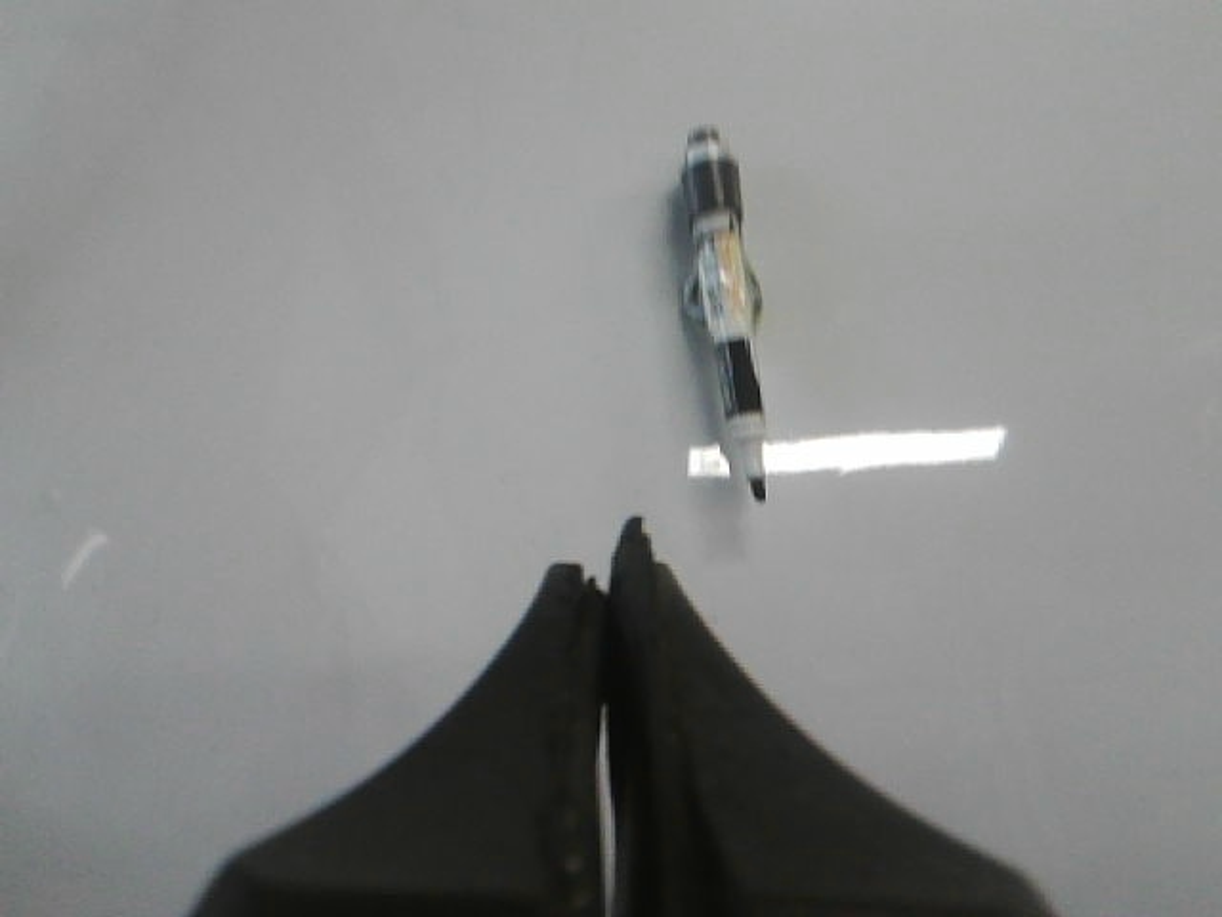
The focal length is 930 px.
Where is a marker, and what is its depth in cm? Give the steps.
Location: (722, 300)
Endpoints: (717, 130), (726, 432)
Span in the image = √((726 - 717)² + (432 - 130)²) = 302 px
True span ≈ 11.6 cm
Distance from the camera = focal length · true span / span in the image = 930 · 11.6 / 302 = 35.7 cm
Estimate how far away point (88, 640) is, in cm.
36.0
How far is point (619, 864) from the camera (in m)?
0.10
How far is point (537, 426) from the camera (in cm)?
36.8
